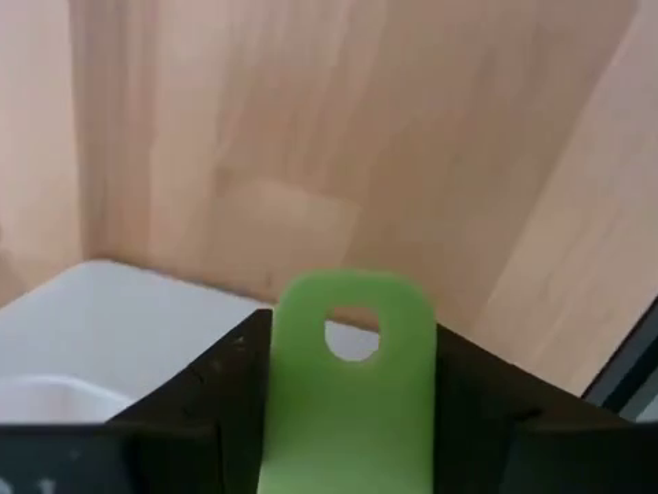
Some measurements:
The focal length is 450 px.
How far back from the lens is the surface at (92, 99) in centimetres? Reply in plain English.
Seen from the camera, the surface at (92, 99) lies at a depth of 13 centimeters.
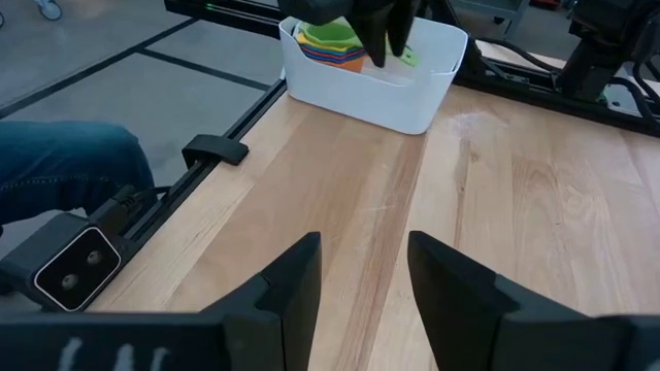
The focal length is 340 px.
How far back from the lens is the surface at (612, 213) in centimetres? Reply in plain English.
Seen from the camera, the surface at (612, 213) lies at a depth of 31 centimeters.
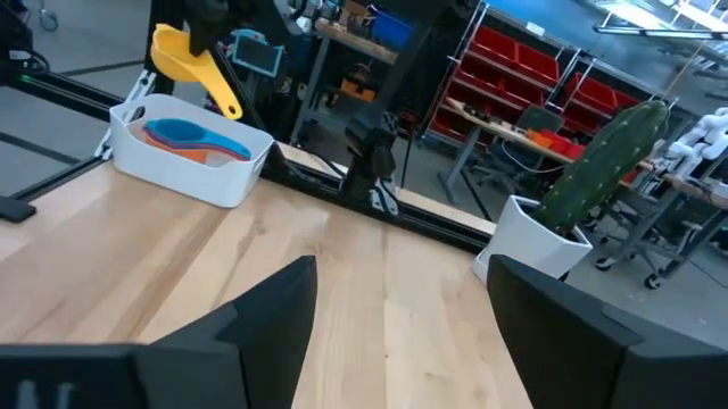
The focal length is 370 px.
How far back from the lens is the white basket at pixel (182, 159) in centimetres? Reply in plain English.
Seen from the camera, the white basket at pixel (182, 159) lies at a depth of 46 centimeters.
